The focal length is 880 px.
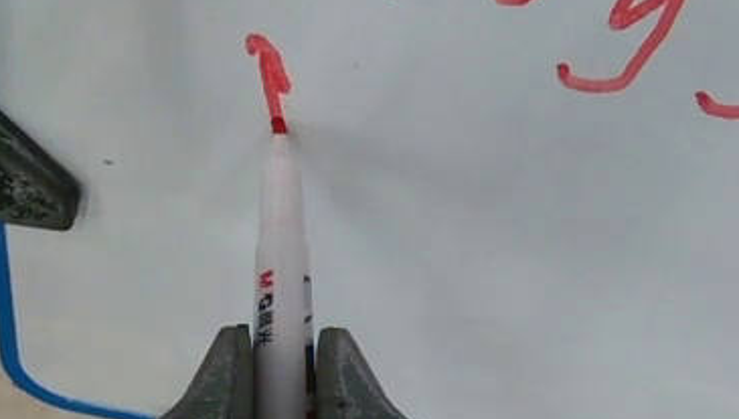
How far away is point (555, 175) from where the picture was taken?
188mm

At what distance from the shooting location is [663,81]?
0.560 feet

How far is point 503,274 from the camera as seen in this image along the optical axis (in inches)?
8.27

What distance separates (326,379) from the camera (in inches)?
4.38

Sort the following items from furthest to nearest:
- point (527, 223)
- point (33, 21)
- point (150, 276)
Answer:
point (150, 276) → point (527, 223) → point (33, 21)

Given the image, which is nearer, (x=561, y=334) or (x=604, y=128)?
(x=604, y=128)

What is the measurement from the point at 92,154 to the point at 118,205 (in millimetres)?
15

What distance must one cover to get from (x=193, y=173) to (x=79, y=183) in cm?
2.8

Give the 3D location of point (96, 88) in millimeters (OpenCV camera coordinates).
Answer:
(-58, -26, 182)

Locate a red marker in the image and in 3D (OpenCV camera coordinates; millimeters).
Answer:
(278, 241), at (-16, 6, 155)

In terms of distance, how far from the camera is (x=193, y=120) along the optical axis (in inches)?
7.34

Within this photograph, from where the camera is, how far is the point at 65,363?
0.250 meters

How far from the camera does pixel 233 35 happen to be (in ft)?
0.561

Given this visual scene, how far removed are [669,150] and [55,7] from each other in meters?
0.127

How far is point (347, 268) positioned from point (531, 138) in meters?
0.057

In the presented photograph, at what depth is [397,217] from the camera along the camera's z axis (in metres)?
0.201

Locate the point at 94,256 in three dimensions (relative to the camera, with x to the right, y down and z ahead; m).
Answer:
(-0.070, 0.012, 0.219)

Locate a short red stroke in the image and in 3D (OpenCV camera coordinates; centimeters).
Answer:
(268,67), at (-2.1, -2.8, 17.6)

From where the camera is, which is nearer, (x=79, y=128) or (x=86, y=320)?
(x=79, y=128)
